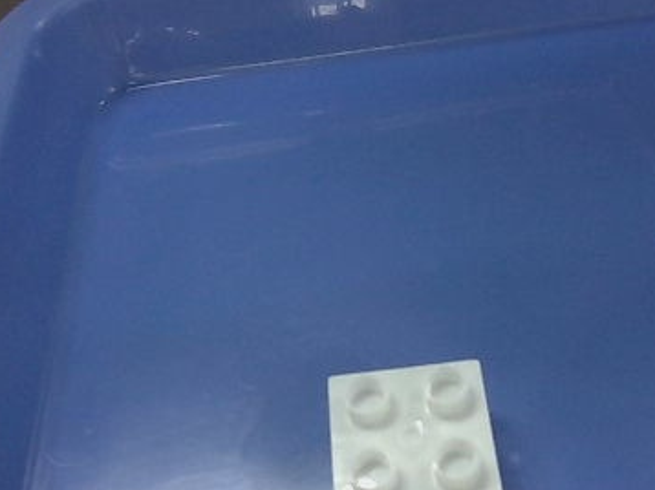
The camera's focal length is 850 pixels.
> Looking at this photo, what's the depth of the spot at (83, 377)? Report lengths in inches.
8.3
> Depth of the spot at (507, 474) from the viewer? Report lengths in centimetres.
17.9
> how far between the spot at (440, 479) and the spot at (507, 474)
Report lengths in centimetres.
2.3
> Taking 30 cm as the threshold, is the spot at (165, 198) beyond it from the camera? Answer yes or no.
no
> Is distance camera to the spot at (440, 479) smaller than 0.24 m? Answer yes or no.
yes
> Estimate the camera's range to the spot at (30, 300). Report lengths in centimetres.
21.7
